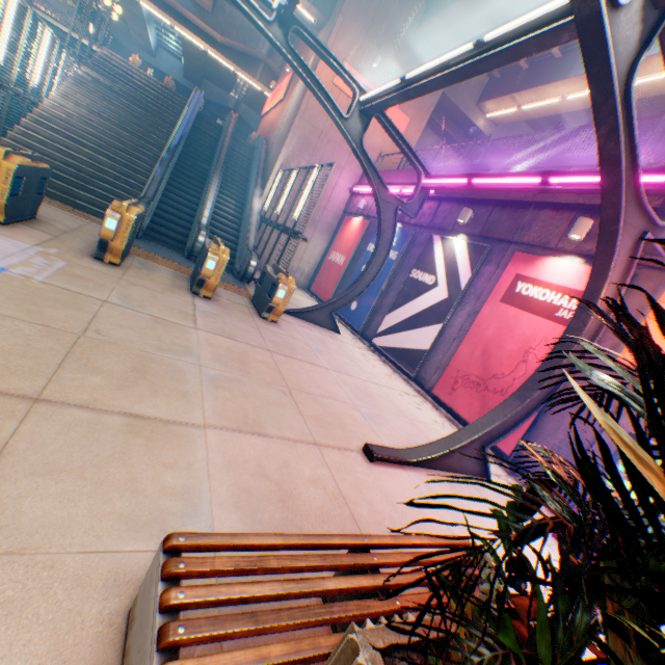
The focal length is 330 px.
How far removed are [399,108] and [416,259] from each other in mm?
10746

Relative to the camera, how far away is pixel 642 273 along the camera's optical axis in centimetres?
628

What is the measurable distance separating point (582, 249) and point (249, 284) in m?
10.4

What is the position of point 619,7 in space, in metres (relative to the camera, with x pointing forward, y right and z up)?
(3.59, 3.10, 3.50)

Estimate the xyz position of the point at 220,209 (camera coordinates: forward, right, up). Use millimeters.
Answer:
(15445, -5189, 5720)

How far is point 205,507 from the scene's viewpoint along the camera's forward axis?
2797 millimetres

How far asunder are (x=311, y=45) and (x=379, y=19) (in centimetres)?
1038

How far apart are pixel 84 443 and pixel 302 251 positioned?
54.0 ft

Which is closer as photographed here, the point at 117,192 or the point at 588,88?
the point at 588,88

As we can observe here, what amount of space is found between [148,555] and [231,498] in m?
0.84

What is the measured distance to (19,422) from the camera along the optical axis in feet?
8.89

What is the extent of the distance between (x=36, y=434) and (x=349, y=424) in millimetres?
4024

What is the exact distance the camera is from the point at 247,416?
4375 millimetres

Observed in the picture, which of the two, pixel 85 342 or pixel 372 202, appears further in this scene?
pixel 372 202

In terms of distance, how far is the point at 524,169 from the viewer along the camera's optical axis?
9.28 metres

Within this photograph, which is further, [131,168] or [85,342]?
[131,168]

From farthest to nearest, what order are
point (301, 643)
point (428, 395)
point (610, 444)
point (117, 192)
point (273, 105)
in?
point (273, 105)
point (117, 192)
point (428, 395)
point (610, 444)
point (301, 643)

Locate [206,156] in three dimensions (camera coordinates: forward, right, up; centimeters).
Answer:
(1702, -646, 901)

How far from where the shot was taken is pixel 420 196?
11.4 m

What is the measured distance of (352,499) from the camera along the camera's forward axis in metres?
3.82

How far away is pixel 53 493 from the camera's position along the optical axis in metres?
2.33

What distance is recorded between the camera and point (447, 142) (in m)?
22.0

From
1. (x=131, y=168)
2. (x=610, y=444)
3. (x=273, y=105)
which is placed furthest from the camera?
(x=273, y=105)
